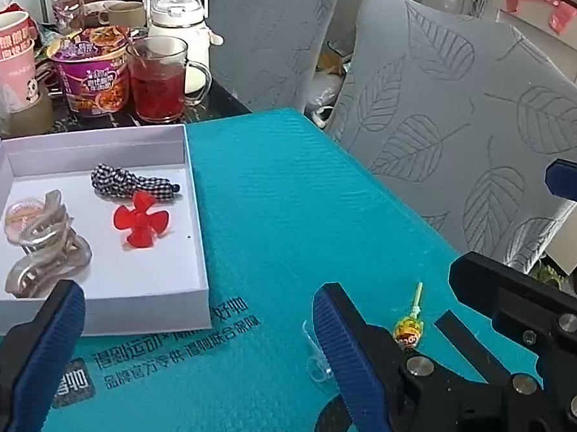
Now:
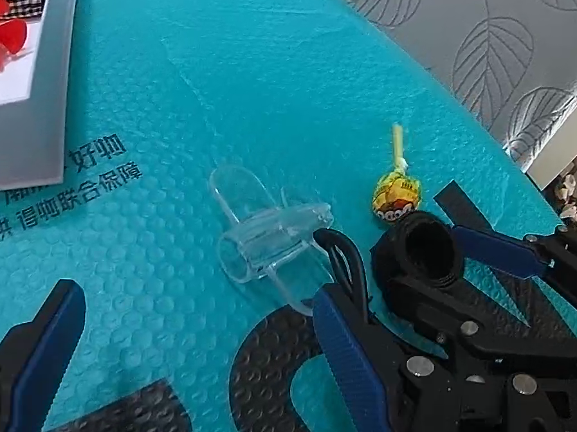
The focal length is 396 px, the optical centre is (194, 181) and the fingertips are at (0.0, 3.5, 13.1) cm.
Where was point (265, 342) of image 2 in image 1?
[333, 413]
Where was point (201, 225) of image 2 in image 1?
[296, 352]
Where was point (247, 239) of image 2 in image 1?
[324, 360]
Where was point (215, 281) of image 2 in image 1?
[306, 383]
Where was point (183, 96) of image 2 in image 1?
[278, 266]
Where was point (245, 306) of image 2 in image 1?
[322, 395]
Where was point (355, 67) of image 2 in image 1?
[388, 235]
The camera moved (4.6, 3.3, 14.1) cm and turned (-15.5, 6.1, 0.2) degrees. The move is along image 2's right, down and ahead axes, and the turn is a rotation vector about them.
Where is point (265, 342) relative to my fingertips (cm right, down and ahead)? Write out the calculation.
Match in image 1: (333, 413)
Lens distortion: too large to triangulate
Depth by eye ≈ 15.3 cm
Right of the camera ≈ 2.9 cm
Down from the camera ≈ 6.7 cm
From the fingertips = (right, down, depth) − fingertips = (2.9, 6.7, 15.3) − (0.0, 3.5, 13.1) = (2.9, 3.2, 2.2) cm
Is that point where the fingertips would close? no
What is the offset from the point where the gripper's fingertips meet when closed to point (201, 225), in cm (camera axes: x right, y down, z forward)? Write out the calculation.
Match in image 1: (296, 352)
Lens distortion: too large to triangulate
Depth by eye ≈ 18.2 cm
Right of the camera = (x − centre x) × depth / focal length = (201 − 194) × 18.2 / 396 = 0.3 cm
Down from the camera = (y − centre y) × depth / focal length = (225 − 181) × 18.2 / 396 = 2.0 cm
From the fingertips = (right, down, depth) − fingertips = (0.3, 2.0, 18.2) − (0.0, 3.5, 13.1) = (0.3, -1.5, 5.1) cm
Is that point where the fingertips would close? no
